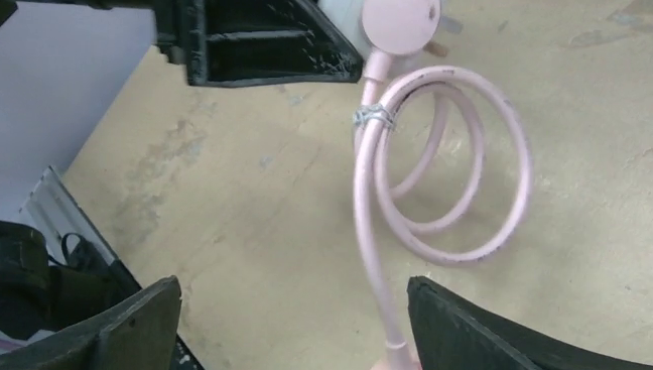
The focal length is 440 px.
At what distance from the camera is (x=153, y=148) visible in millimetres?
527

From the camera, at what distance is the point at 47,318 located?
36.6 cm

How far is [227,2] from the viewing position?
0.651 ft

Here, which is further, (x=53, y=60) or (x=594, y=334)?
(x=53, y=60)

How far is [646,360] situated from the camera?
23.1 centimetres

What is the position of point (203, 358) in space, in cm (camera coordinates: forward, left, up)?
(36.5, 10.7, -15.0)

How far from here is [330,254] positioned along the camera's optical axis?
1.142ft

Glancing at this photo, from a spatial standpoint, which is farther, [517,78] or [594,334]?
[517,78]

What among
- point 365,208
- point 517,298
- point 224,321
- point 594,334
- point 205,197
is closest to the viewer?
point 365,208

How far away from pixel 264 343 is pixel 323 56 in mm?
232

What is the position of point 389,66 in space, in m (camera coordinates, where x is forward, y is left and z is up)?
(0.211, -0.029, 0.056)

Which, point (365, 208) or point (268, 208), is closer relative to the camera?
point (365, 208)

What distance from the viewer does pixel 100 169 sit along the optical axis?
570 millimetres

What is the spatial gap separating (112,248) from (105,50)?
0.303m

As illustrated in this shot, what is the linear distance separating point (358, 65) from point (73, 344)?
17.9 cm

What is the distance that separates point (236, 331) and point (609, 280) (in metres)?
0.269

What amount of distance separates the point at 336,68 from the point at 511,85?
0.172 m

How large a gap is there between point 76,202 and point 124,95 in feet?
0.546

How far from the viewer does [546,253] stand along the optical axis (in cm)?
27.4

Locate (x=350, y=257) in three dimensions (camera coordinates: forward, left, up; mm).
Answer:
(338, -18, -56)

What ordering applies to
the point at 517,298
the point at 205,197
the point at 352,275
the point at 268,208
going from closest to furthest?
the point at 517,298 → the point at 352,275 → the point at 268,208 → the point at 205,197

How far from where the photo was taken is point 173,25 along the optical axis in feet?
0.660

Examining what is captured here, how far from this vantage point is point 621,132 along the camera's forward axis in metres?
0.283
